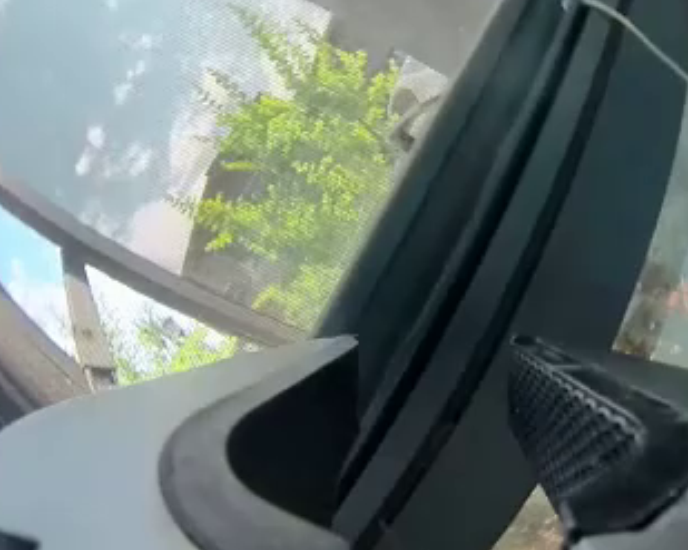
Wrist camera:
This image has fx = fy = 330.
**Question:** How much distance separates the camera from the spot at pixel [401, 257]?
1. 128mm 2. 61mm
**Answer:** 1

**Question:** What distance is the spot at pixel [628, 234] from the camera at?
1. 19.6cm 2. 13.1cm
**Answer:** 2

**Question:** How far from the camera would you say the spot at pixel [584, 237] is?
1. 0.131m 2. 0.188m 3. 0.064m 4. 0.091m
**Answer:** 1

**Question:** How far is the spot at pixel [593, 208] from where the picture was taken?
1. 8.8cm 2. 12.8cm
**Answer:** 2

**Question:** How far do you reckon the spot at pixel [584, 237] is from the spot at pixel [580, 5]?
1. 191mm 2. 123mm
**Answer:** 2

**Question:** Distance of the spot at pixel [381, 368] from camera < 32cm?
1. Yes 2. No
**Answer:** 1

